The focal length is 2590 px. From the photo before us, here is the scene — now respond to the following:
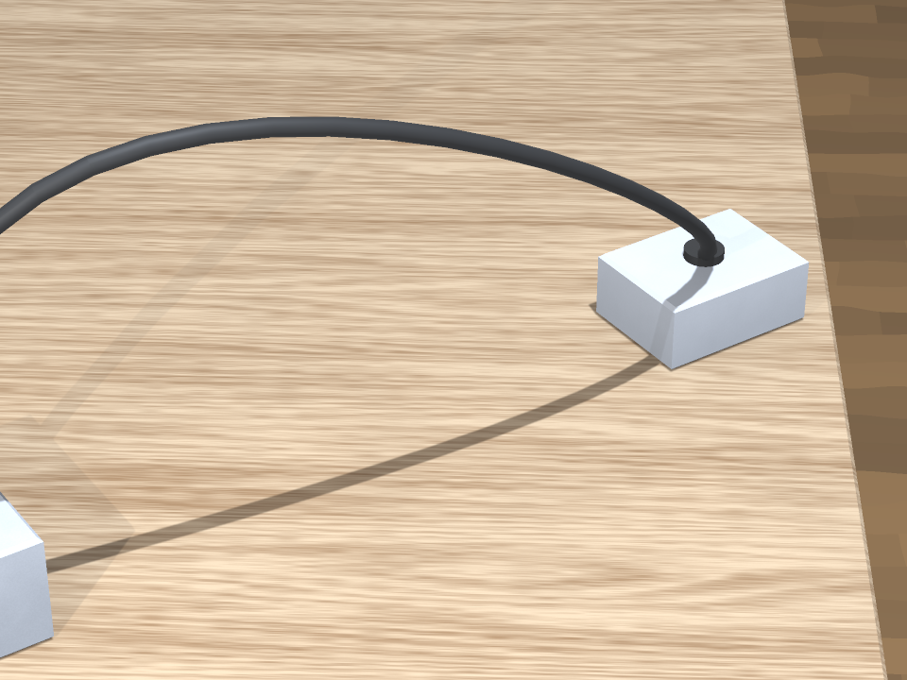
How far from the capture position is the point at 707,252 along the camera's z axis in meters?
1.302

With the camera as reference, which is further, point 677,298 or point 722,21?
point 722,21

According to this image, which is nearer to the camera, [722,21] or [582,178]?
[582,178]

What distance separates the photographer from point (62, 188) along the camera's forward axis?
1013 millimetres

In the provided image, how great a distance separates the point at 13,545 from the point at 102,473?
0.141 metres

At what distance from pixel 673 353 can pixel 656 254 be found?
5.9 centimetres

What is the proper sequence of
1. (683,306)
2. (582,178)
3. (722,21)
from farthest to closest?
(722,21), (683,306), (582,178)

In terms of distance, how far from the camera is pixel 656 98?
155.6 centimetres

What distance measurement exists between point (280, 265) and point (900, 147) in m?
1.729

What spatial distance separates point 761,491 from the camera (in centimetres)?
122.9

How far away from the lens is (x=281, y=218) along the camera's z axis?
1439mm

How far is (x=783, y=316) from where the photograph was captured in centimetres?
134.2

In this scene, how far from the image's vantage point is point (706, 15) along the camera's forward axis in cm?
164.8

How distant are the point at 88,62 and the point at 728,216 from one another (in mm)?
447

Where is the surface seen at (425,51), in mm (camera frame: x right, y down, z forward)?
(-17, -179, 1607)

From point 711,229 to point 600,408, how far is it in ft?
0.430

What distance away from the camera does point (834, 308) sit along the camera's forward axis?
2718mm

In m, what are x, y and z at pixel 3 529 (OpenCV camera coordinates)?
(-0.193, 0.081, 1.112)

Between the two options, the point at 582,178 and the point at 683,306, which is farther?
the point at 683,306

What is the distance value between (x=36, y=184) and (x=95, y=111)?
537 mm

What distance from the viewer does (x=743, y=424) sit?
127.5 centimetres

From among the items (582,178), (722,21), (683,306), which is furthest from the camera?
(722,21)

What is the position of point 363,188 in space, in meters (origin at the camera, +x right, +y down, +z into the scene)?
(-0.051, -0.086, 1.466)
